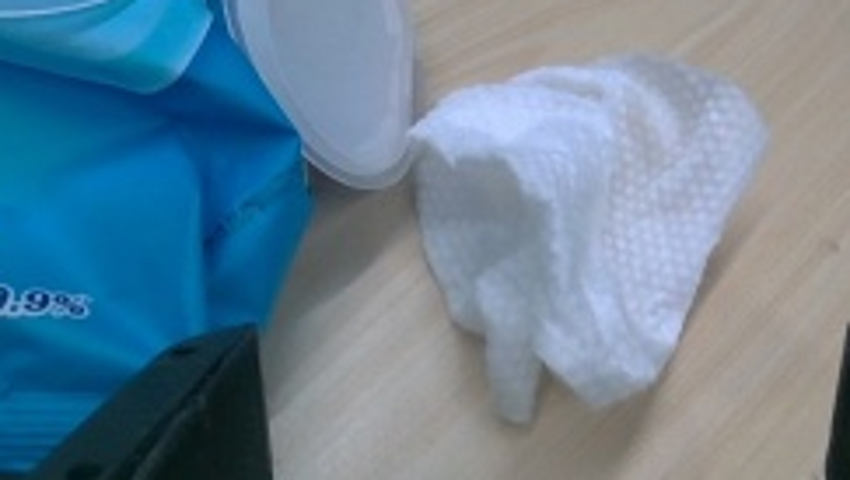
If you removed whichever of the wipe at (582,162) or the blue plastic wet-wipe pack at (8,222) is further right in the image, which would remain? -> The blue plastic wet-wipe pack
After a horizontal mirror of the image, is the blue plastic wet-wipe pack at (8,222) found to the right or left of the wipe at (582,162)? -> Right
